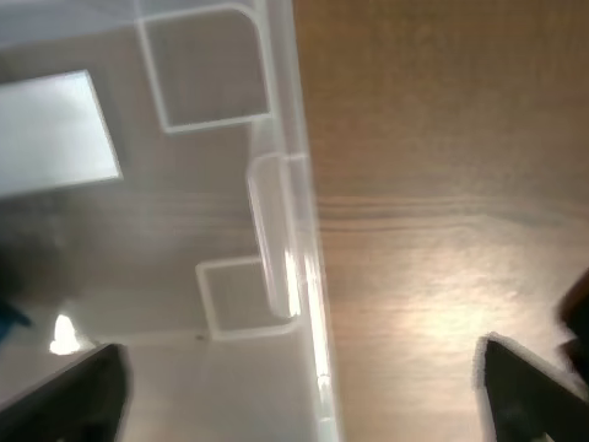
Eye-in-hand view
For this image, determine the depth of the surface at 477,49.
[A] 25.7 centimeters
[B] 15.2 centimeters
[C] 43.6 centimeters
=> [A]
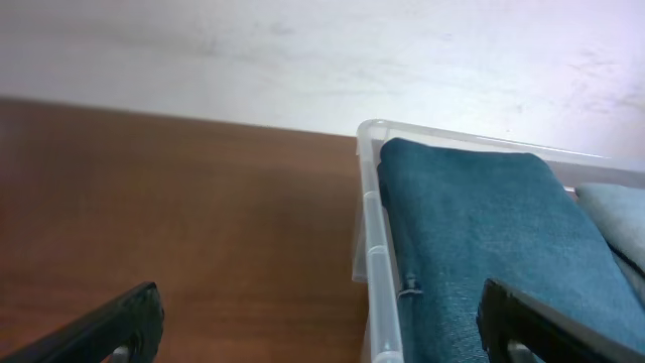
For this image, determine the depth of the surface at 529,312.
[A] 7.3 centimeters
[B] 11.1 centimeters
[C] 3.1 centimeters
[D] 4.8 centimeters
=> [A]
